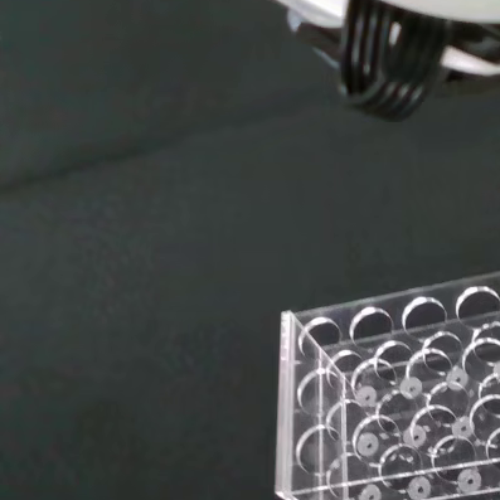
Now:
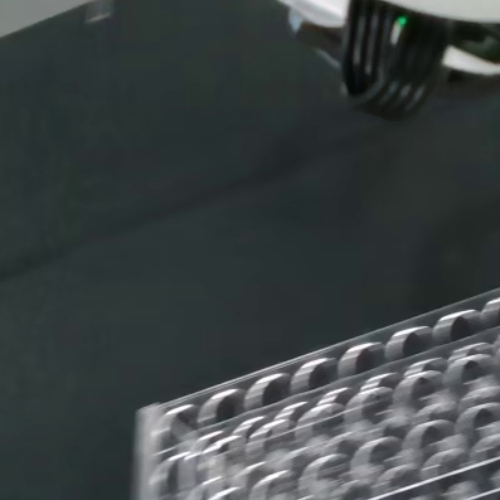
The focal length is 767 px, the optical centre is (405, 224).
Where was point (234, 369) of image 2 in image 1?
[355, 288]
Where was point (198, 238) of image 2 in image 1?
[320, 144]
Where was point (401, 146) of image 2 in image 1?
out of view
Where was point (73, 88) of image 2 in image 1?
out of view
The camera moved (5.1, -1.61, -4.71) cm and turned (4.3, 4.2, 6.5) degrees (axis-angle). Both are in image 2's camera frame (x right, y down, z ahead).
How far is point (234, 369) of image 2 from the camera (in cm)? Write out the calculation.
Match in image 1: (355, 288)
Lens distortion: small
Corrected for the turn = (355, 288) rotated by (-4.3, -4.2, -6.5) degrees = (309, 356)
Disparity in x = 309 − 234 = 75 px
Pixels from centre = 309 − 405 = -96 px
Depth = (focal length × move right − pixels from centre × move ahead) ÷ disparity = (767 × 5.1 − (-96) × (-4.71)) ÷ 75 = (3911.7 − 452.16) ÷ 75 = 3459.54 ÷ 75 = 46.1 cm
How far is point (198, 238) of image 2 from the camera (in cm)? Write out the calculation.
Match in image 1: (320, 144)
Lens distortion: small
Corrected for the turn = (320, 144) rotated by (-4.3, -4.2, -6.5) degrees = (258, 215)
Disparity in x = 258 − 198 = 60 px
Pixels from centre = 258 − 405 = -147 px
Depth = (focal length × move right − pixels from centre × move ahead) ÷ disparity = (767 × 5.1 − (-147) × (-4.71)) ÷ 60 = (3911.7 − 692.37) ÷ 60 = 3219.33 ÷ 60 = 53.7 cm
